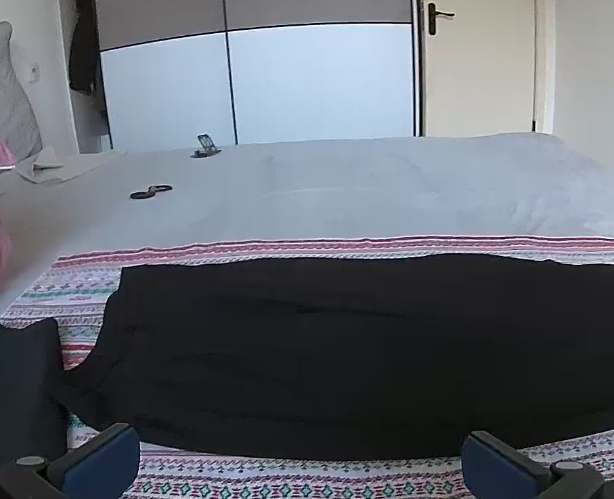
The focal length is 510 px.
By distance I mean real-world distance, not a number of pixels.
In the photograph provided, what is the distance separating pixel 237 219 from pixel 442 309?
496 mm

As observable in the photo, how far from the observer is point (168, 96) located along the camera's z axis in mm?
2272

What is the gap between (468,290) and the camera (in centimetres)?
63.3

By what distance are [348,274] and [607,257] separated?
45.1cm

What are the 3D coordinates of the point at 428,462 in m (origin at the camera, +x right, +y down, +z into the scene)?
(0.105, 0.179, 0.390)

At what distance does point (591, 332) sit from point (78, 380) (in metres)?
0.597

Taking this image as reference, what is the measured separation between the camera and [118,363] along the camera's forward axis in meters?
0.536

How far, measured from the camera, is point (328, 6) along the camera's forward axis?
206.2cm

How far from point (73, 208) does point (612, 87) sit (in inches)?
87.52

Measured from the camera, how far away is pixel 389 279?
677 mm

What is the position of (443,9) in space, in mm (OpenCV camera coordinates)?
(691, -1260, 2317)

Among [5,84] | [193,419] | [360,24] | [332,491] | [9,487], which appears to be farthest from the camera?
[360,24]

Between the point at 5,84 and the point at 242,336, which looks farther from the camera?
the point at 5,84

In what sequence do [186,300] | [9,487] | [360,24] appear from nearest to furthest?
[9,487], [186,300], [360,24]

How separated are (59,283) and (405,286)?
546 millimetres

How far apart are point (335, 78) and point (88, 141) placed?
128.5 cm

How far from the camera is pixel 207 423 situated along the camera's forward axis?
0.439 meters

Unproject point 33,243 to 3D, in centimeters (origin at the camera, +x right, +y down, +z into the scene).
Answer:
(-57.1, -2.8, 94.2)

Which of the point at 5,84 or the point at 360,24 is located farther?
the point at 360,24

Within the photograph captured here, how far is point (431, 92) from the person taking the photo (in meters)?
2.479

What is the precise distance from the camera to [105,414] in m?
0.452

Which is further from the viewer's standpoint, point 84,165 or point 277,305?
point 84,165

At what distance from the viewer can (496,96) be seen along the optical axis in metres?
2.534
